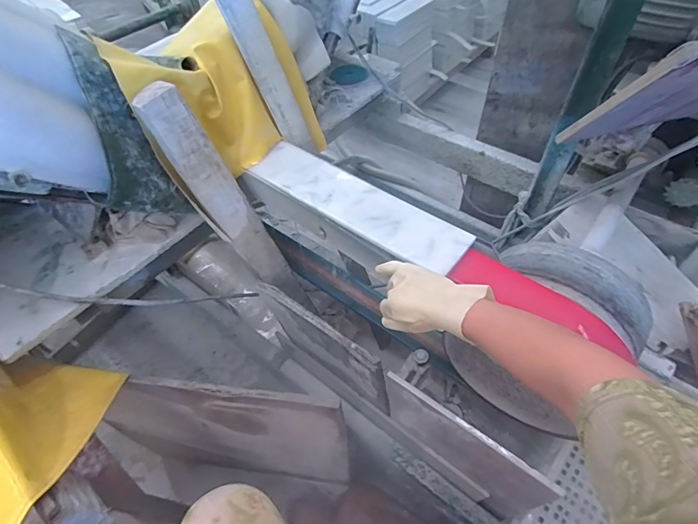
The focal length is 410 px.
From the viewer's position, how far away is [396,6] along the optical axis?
5.519 feet

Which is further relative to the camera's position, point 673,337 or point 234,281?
point 234,281

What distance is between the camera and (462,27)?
2023 mm

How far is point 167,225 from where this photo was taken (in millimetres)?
734

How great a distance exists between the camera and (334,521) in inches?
41.33

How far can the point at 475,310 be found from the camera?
0.468 meters

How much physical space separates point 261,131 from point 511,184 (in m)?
0.800

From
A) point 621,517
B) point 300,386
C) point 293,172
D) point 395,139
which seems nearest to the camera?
point 621,517

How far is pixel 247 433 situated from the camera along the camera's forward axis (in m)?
0.830

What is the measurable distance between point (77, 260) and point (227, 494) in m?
0.549

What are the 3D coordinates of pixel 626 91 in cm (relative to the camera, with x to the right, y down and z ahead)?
(40.5, -24.9, 59.2)

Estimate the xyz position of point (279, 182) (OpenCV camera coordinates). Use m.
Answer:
(-0.123, -0.142, 0.722)

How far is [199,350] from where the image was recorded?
1358 mm

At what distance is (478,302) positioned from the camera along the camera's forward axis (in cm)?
47.6

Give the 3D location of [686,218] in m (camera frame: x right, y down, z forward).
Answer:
(0.816, -0.106, 0.982)

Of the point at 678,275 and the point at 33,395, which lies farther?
the point at 678,275

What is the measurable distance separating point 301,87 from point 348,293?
444mm

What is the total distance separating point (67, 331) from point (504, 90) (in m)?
1.639

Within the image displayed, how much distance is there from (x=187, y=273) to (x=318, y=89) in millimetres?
781

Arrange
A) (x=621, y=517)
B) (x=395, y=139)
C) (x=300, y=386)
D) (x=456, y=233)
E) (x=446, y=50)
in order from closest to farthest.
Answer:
(x=621, y=517)
(x=456, y=233)
(x=300, y=386)
(x=395, y=139)
(x=446, y=50)

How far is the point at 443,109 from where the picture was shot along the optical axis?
2.208 m

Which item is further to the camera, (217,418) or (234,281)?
(234,281)

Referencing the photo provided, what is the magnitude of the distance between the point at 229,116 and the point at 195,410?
546 mm
